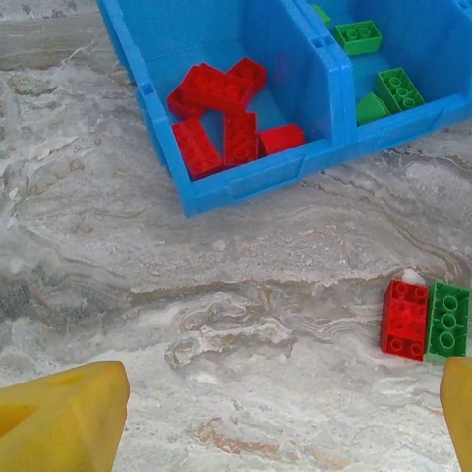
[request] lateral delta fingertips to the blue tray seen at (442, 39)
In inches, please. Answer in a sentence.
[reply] My estimate is 6.1 inches right.
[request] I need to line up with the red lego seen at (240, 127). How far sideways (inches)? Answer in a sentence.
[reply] It comes to 1.6 inches left.
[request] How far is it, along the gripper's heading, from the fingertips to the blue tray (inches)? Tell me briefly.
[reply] 13.8 inches in the pointing direction.
